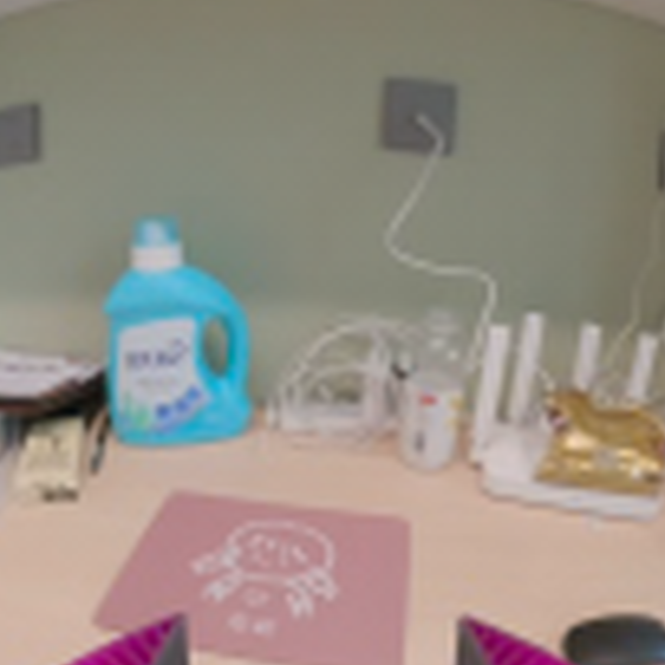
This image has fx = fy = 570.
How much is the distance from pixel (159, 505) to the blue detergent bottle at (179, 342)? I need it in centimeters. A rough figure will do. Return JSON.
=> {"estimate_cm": 19}
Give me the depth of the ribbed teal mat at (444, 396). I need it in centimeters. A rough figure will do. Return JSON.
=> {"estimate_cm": null}
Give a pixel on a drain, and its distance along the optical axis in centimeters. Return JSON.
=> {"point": null, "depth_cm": null}
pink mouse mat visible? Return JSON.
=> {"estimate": true}
